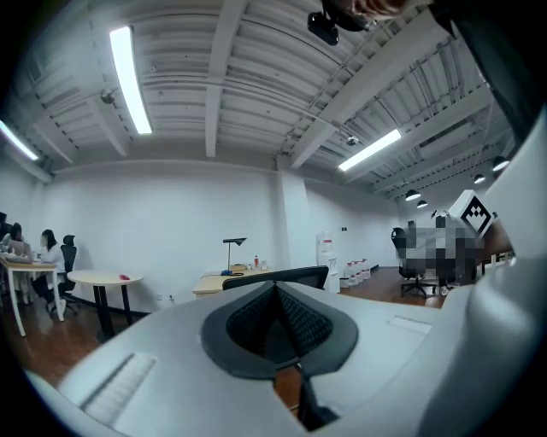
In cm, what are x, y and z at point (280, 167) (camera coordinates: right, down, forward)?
(13.8, -101.7, 254.0)

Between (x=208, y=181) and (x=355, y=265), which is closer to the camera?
(x=208, y=181)

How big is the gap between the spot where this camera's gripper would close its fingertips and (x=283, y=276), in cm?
43.2

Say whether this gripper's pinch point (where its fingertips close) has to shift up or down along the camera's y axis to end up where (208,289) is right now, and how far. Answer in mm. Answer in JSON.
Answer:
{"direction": "down", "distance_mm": 552}

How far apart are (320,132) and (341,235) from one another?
99.95 inches

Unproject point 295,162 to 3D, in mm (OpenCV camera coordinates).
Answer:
(431, -1110, 2478)

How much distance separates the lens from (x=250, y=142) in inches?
90.07

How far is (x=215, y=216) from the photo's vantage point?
2.036 meters

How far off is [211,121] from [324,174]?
9.599ft

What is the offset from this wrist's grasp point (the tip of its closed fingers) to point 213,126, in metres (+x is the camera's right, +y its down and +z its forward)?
(-0.863, -1.330, 1.384)

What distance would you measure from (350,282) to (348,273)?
0.777ft

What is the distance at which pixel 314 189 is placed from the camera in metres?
3.074

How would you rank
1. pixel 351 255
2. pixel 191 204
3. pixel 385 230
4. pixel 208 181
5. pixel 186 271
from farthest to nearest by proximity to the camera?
pixel 385 230
pixel 351 255
pixel 208 181
pixel 191 204
pixel 186 271

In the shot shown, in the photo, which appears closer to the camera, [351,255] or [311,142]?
[311,142]

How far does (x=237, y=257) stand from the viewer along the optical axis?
2.035m

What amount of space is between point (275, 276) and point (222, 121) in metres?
2.336

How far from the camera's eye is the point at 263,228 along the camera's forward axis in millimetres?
2340

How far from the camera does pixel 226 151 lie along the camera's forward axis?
226.1 centimetres

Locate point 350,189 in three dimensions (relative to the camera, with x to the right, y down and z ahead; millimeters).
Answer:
(2509, -919, 3797)

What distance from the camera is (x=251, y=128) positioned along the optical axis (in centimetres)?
193.9

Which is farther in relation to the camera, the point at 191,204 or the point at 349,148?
the point at 349,148

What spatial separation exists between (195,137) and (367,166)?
411.7 centimetres

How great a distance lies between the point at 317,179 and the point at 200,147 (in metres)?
2.736

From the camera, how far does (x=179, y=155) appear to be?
186.1cm

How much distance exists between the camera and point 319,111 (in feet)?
5.471

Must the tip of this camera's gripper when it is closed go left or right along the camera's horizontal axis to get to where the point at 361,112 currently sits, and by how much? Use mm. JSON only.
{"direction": "right", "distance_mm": 1498}

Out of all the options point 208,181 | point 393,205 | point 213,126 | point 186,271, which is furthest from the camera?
point 393,205
